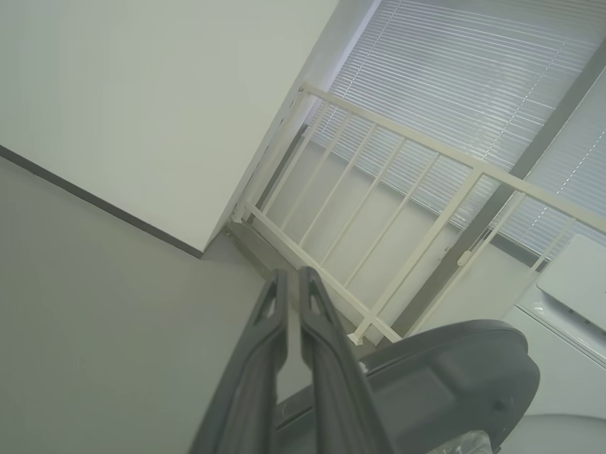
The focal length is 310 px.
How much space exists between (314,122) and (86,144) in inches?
41.67

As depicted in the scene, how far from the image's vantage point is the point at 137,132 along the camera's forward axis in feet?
4.36

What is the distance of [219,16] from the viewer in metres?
1.25

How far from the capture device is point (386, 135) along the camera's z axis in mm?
1470

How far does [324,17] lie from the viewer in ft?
4.08

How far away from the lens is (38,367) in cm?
65.4

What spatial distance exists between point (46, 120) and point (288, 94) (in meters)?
1.04

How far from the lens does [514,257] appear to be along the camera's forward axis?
1182 millimetres

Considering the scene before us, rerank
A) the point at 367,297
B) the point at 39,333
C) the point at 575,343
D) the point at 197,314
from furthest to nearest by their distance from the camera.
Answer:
the point at 367,297, the point at 197,314, the point at 39,333, the point at 575,343

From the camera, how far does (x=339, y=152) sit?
1.57 meters

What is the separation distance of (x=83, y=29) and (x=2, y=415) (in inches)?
54.82

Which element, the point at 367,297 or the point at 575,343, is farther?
the point at 367,297

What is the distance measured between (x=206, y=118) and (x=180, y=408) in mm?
1082

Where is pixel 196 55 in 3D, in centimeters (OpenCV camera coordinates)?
(-43.5, -70.0, 127.3)

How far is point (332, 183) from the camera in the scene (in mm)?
1551

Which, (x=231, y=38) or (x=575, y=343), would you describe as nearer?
(x=575, y=343)

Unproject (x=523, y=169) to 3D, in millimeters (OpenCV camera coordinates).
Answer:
(898, -236, 1255)

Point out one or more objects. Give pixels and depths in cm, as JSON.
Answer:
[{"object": "white railing", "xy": [403, 208], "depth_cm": 137.4}]
